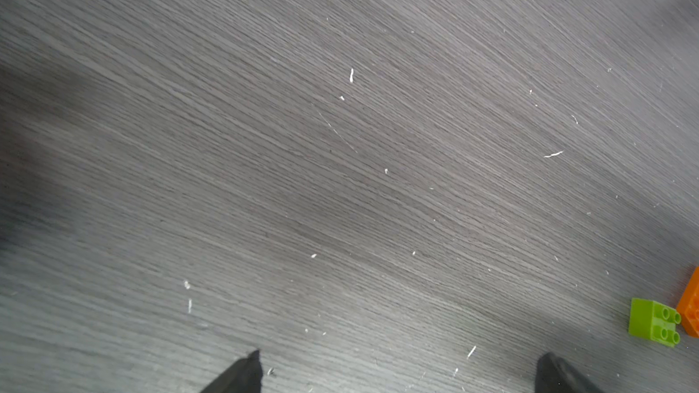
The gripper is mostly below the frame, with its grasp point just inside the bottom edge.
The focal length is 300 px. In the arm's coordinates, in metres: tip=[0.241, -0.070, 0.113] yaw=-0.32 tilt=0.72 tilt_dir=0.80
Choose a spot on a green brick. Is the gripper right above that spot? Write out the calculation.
Green brick: pixel (654, 320)
Where the gripper would land: (336, 319)
Error right in the image ≈ 0.273 m
Error up in the image ≈ -0.015 m
Image right, in the arm's axes = (cos(yaw), sin(yaw)) = (cos(-0.32), sin(-0.32)) = (0.949, -0.315)
Image up, in the arm's axes = (-sin(yaw), cos(yaw)) = (0.315, 0.949)
Move = error right · image right + error up · image up = 0.273 · (0.949, -0.315) + (-0.015) · (0.315, 0.949) = (0.254, -0.100) m
New position = tip + move = (0.241, -0.070) + (0.254, -0.100) = (0.495, -0.170) m
Length of the move = √(0.254² + (-0.100)²) = 0.273 m
Lined up (within 0.02 m)? 0.273 ≥ 0.02, so no
